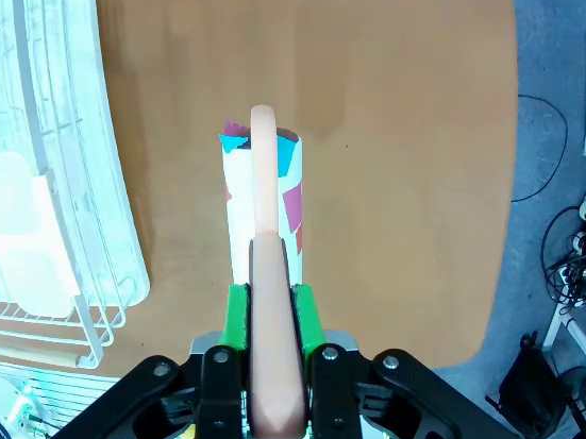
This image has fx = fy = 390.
depth of the spot at pixel <84, 87>
(Unit: metres) Number only. Answer: 0.356
how far past the spot at pixel <529, 186> is the spot at pixel <557, 411>, depth-wise
(Unit: metres) Number only. Answer: 0.238
Of the spot at pixel <528, 399> and the spot at pixel <350, 155>, which one is farther from the camera? Answer: spot at pixel <528, 399>
